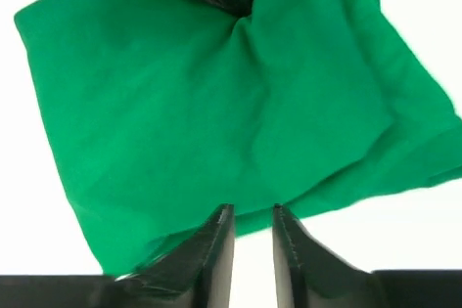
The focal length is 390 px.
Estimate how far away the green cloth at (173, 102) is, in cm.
21.8
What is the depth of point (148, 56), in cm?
21.3
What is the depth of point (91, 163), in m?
0.210
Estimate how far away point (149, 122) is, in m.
0.208
